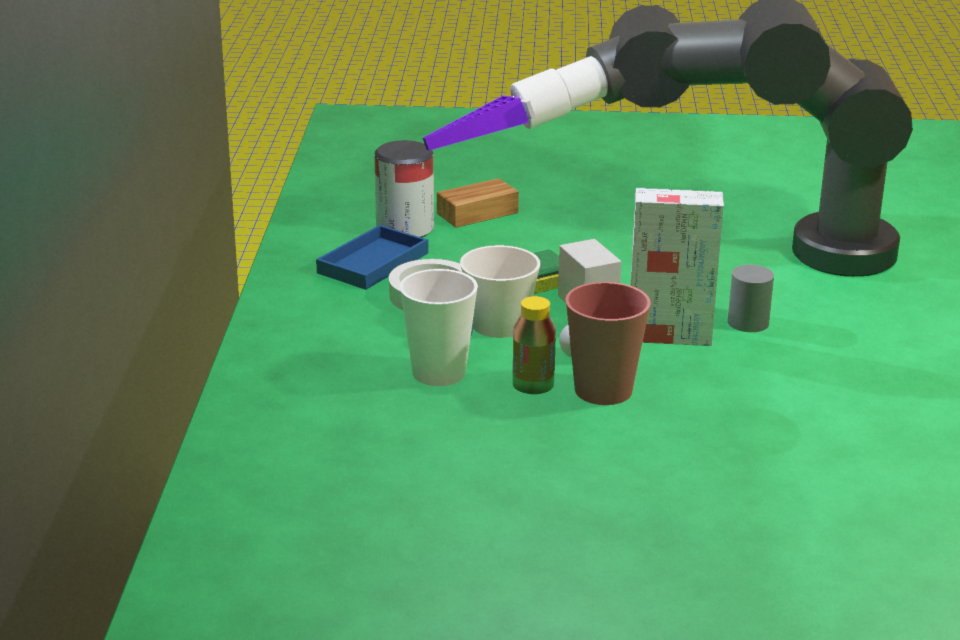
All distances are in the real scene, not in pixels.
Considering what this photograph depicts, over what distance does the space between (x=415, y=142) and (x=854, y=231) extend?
55.6 cm

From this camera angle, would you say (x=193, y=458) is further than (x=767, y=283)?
No

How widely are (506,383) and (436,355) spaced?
0.281 ft

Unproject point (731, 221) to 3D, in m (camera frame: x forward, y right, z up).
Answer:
(2.141, 0.328, 0.128)

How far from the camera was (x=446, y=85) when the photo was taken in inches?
196.05

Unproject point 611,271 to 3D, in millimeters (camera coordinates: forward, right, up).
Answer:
(1878, 150, 55)

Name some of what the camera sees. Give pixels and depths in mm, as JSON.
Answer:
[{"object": "cup", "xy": [500, 286], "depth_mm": 1809}, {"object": "can", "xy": [404, 187], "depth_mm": 2042}]

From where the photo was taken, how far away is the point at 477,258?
1.88 m

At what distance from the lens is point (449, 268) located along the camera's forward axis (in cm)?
196.3

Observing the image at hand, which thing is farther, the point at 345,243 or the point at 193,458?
the point at 345,243

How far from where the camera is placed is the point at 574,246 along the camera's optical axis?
1911 mm

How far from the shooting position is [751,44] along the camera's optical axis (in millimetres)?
1873

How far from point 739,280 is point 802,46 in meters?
0.28

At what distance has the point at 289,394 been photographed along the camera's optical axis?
1.74m

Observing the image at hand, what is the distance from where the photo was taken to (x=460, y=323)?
1720 mm

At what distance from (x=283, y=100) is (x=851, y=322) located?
125.73 inches

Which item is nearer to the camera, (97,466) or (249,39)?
(97,466)

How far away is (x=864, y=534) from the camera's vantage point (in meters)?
1.52
